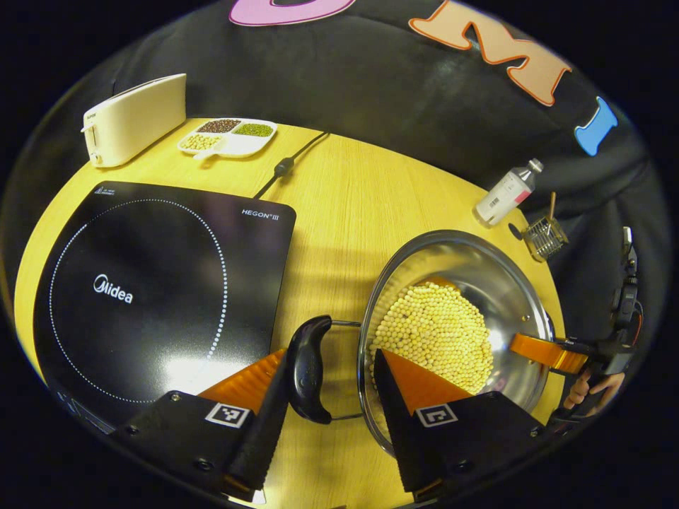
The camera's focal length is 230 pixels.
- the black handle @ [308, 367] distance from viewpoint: 10.5 cm
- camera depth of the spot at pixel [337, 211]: 28.3 cm
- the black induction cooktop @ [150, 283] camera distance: 11.9 cm
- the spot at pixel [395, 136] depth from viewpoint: 38.8 cm
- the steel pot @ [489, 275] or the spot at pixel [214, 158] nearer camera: The steel pot @ [489, 275]
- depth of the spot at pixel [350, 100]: 32.7 cm
